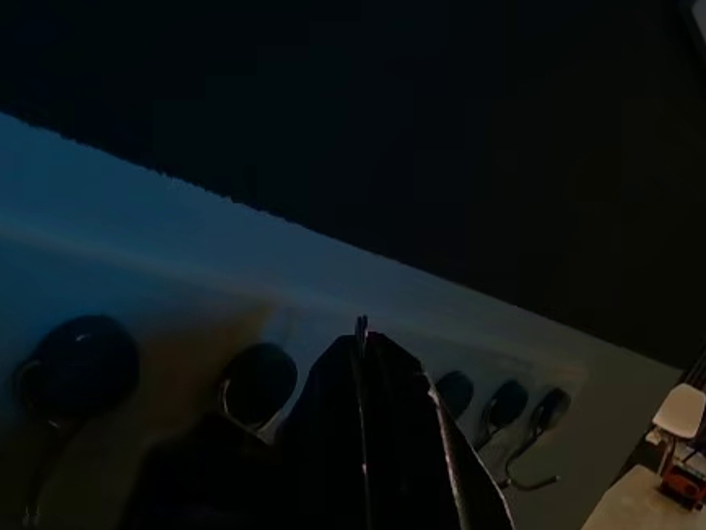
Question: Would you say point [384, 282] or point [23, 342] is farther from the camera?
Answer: point [384, 282]

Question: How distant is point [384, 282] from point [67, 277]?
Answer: roughly 8.2 centimetres

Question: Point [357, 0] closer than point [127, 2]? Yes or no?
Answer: no

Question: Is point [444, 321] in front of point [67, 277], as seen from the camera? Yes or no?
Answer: no

